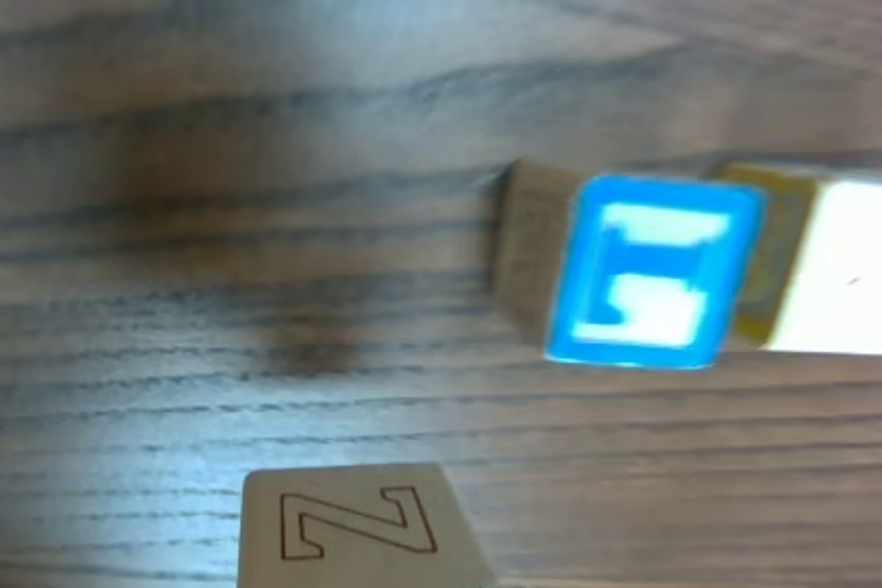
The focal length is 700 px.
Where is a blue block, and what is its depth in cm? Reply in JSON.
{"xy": [666, 232], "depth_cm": 10.9}
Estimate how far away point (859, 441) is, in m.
0.169
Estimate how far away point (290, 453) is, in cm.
14.8
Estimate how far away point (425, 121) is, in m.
0.126
